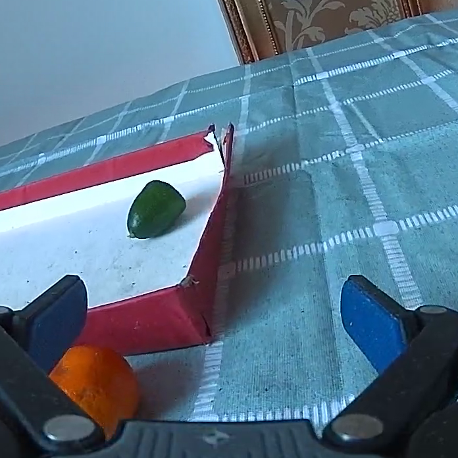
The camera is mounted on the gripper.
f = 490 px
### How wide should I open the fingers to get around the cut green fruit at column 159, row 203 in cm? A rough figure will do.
4

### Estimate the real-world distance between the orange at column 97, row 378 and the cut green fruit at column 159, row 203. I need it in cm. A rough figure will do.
15

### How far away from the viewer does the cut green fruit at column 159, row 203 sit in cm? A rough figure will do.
31

